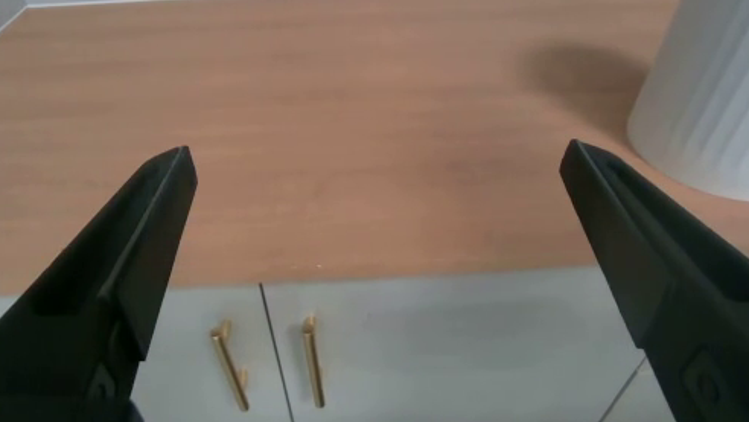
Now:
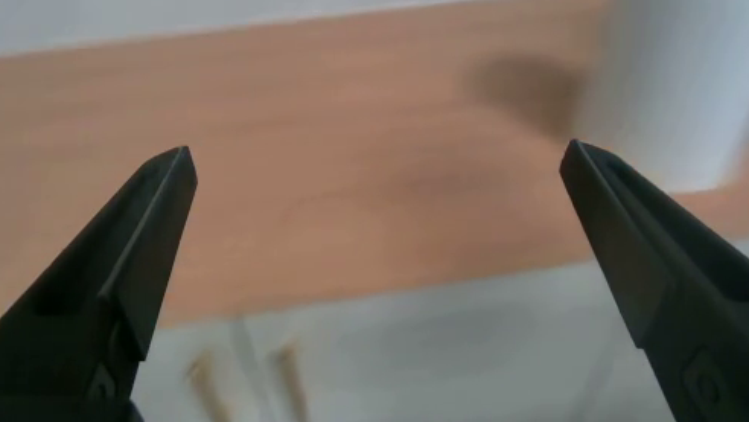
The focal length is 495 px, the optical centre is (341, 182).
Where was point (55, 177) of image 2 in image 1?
[93, 132]
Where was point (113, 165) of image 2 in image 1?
[150, 124]
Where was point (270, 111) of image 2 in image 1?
[310, 83]
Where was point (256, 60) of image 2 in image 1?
[300, 30]
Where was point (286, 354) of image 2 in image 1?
[307, 328]
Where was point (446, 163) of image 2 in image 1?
[489, 150]
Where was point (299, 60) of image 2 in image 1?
[344, 33]
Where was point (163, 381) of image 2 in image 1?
[182, 343]
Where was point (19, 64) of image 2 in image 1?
[67, 19]
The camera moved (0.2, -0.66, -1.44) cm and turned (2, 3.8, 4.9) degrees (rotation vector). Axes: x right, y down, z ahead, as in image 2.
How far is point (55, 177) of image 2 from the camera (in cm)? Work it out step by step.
Same point in image 1: (93, 132)
Lens distortion: small
Corrected for the turn = (93, 132) rotated by (-2, -3.8, -4.9) degrees = (48, 171)
Shift in x = 48 - 55 = -7 px, too small to triangulate
Depth ≈ 52.2 cm
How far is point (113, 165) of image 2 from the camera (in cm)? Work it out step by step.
Same point in image 1: (150, 124)
Lens distortion: small
Corrected for the turn = (150, 124) rotated by (-2, -3.8, -4.9) degrees = (108, 158)
Shift in y = 158 - 165 = -7 px, too small to triangulate
Depth ≈ 53.3 cm
